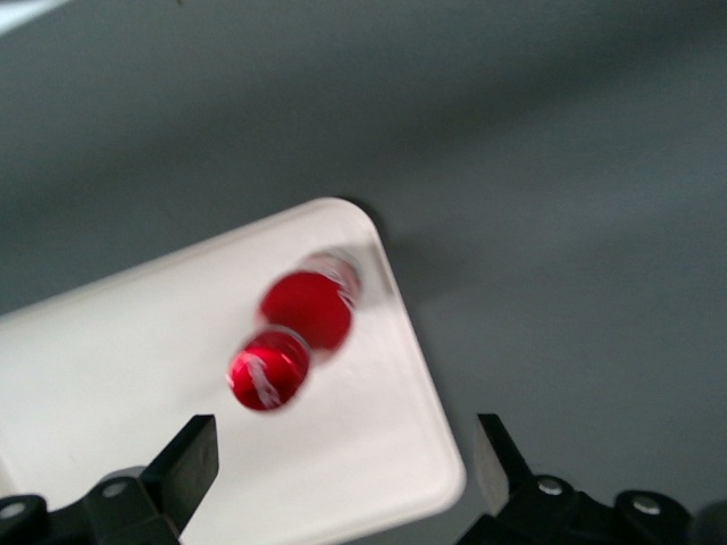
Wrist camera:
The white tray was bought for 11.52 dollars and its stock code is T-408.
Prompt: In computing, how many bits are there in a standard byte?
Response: A standard byte has eight bits.

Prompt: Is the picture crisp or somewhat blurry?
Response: Somewhat blurry

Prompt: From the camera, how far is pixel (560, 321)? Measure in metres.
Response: The camera is 0.333 meters from pixel (560, 321).

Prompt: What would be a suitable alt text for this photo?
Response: A small red-capped bottle sits on a white tray on a grey surface, with black gripper fingers at the bottom edge.

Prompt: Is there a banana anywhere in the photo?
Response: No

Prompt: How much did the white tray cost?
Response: The white tray cost 11.52 dollars.

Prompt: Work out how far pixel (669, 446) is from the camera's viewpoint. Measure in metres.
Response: 0.348 meters from the camera.

